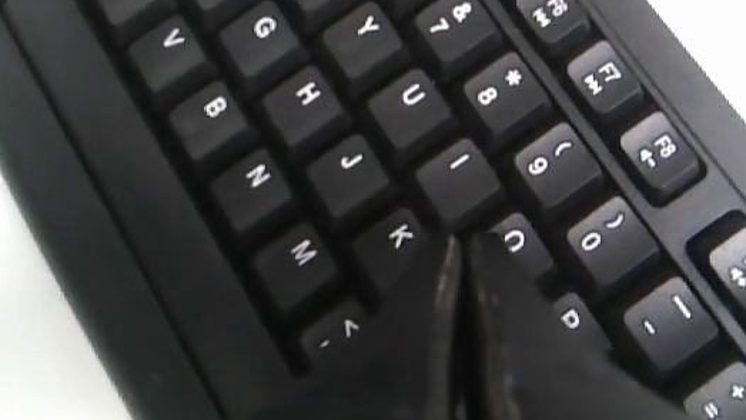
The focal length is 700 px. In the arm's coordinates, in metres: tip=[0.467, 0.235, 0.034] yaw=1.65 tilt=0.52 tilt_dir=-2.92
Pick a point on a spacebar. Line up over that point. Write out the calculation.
Spacebar: pixel (218, 325)
Spot straight below the gripper: (468, 308)
Gap right in the picture ≈ -0.051 m
Gap up in the picture ≈ -0.004 m
Picture right, in the arm's axes = (cos(yaw), sin(yaw)) = (cos(1.65), sin(1.65)) = (-0.079, 0.997)
Picture up, in the arm's axes = (-sin(yaw), cos(yaw)) = (-0.997, -0.079)
Move = gap right · picture right + gap up · picture up = -0.051 · (-0.079, 0.997) + (-0.004) · (-0.997, -0.079) = (0.008, -0.051) m
Goal = tip + move = (0.467, 0.235) + (0.008, -0.051) = (0.475, 0.184) m
Distance to move = √(0.008² + (-0.051)²) = 0.052 m
Lined up already (within 0.02 m)? 0.052 ≥ 0.02, so no
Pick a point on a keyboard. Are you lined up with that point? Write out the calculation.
Keyboard: pixel (304, 42)
Spot straight below the gripper: (468, 308)
Gap right in the picture ≈ -0.039 m
Gap up in the picture ≈ 0.057 m
Picture right, in the arm's axes = (cos(yaw), sin(yaw)) = (cos(1.65), sin(1.65)) = (-0.079, 0.997)
Picture up, in the arm's axes = (-sin(yaw), cos(yaw)) = (-0.997, -0.079)
Move = gap right · picture right + gap up · picture up = -0.039 · (-0.079, 0.997) + 0.057 · (-0.997, -0.079) = (-0.054, -0.043) m
Goal = tip + move = (0.467, 0.235) + (-0.054, -0.043) = (0.413, 0.192) m
Distance to move = √((-0.054)² + (-0.043)²) = 0.069 m
Lined up (within 0.02 m)? 0.069 ≥ 0.02, so no
